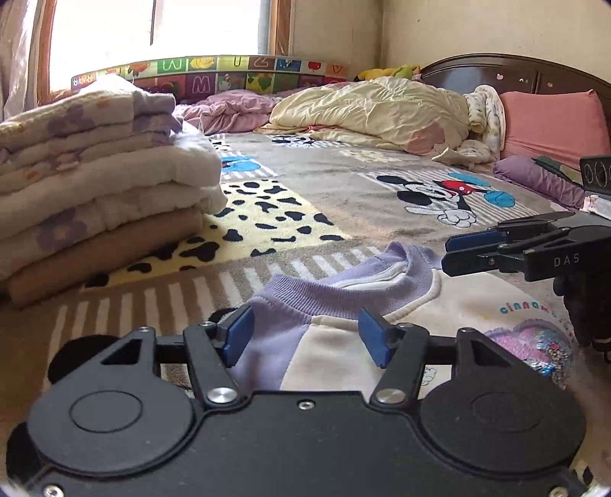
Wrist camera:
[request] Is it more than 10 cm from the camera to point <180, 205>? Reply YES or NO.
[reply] YES
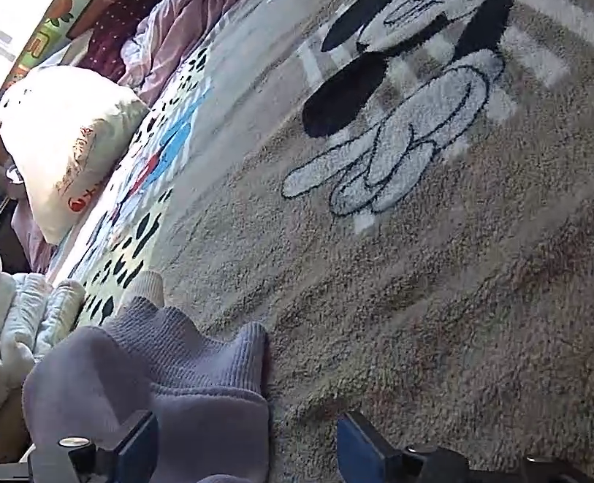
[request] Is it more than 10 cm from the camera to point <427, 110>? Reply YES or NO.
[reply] YES
